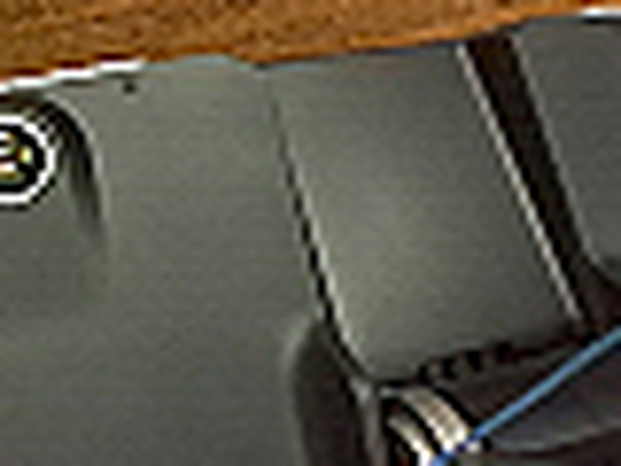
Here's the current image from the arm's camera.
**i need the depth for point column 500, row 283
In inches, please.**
20.1 inches

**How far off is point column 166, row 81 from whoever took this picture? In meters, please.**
0.458 meters

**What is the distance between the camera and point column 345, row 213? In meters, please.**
0.492 meters

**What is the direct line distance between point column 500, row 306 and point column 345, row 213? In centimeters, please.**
12.8 centimeters

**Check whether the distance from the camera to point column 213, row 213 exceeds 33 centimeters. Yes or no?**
Yes

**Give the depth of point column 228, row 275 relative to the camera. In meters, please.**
0.433 meters

